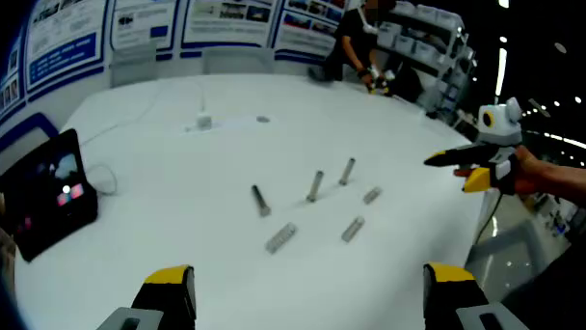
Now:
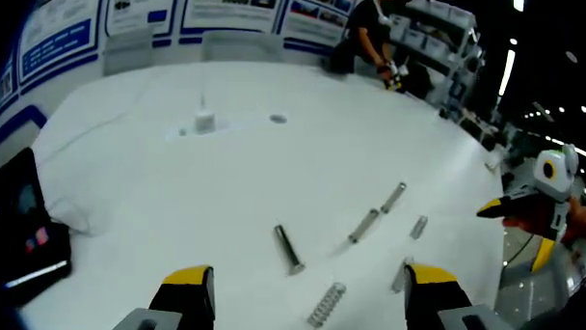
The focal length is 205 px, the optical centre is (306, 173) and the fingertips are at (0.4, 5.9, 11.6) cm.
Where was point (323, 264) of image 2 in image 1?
[283, 213]
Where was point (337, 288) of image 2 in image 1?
[290, 227]
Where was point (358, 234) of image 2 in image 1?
[313, 195]
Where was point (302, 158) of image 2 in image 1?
[281, 147]
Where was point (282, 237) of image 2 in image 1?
[256, 193]
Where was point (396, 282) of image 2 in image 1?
[345, 234]
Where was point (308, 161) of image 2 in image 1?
[286, 149]
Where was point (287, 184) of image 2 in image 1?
[266, 163]
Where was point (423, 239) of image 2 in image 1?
[375, 205]
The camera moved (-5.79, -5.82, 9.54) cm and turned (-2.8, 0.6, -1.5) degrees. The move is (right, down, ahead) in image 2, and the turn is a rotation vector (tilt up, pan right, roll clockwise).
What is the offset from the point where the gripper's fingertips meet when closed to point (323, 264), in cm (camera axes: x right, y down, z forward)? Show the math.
Same point in image 1: (283, 213)
Lens distortion: too large to triangulate
Depth by eye ≈ 21.6 cm
Right of the camera ≈ 2.0 cm
Down from the camera ≈ 10.4 cm
Offset = (right, down, depth) - fingertips = (2.0, 10.4, 21.6) - (0.4, 5.9, 11.6) = (1.6, 4.5, 10.0) cm
Between the fingers? no
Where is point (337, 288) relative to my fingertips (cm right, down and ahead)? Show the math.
Same point in image 1: (290, 227)
Lens distortion: too large to triangulate
Depth by eye ≈ 19.5 cm
Right of the camera ≈ 3.4 cm
Down from the camera ≈ 12.4 cm
Offset = (right, down, depth) - fingertips = (3.4, 12.4, 19.5) - (0.4, 5.9, 11.6) = (3.0, 6.5, 7.9) cm
Between the fingers? no
